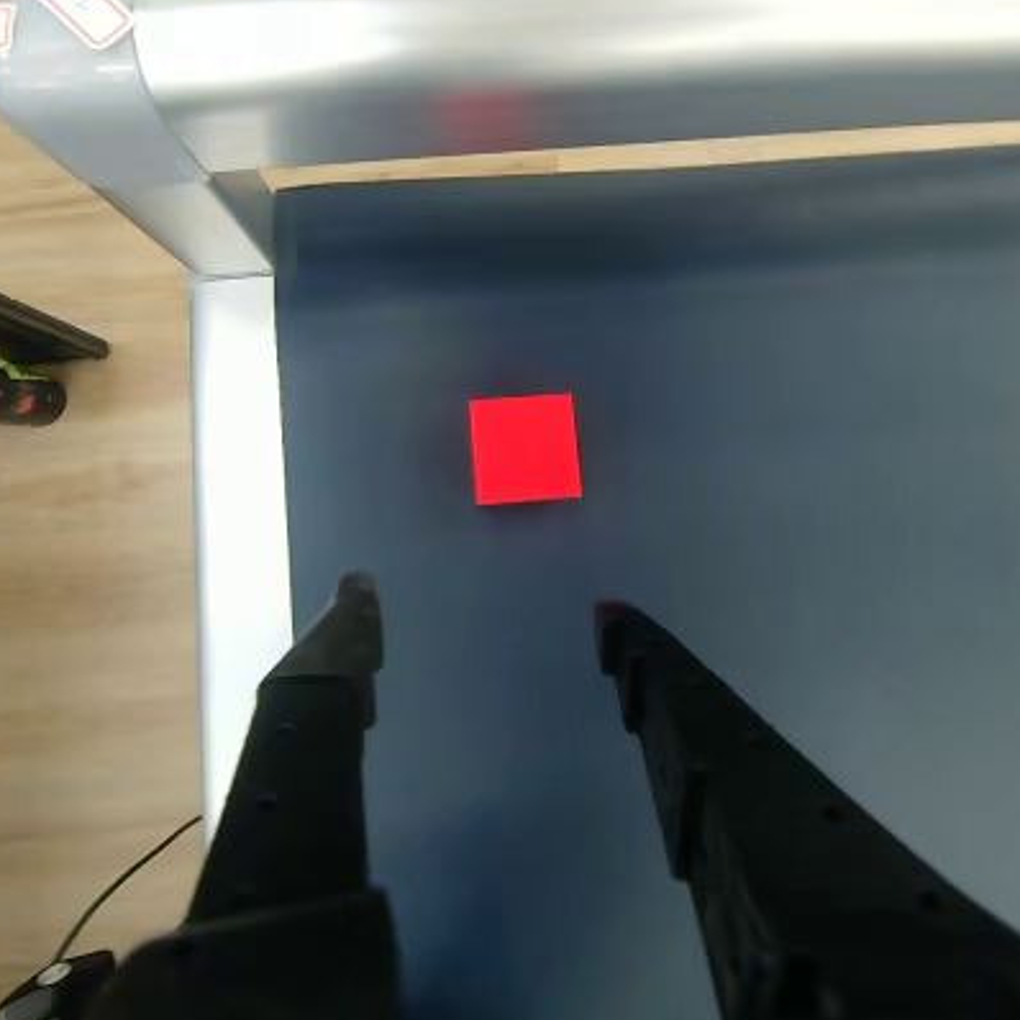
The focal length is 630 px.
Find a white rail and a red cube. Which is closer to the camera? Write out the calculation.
White rail: at (231, 452), depth ≈ 20.9 cm
Red cube: at (524, 452), depth ≈ 18.1 cm
Depths: 18.1 < 20.9
Answer: red cube
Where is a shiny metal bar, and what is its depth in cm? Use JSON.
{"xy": [708, 39], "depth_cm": 13.2}
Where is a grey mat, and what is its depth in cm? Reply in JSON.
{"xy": [911, 472], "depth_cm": 21.6}
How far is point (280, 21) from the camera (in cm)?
12.6
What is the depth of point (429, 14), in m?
0.126
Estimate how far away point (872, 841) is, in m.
0.068
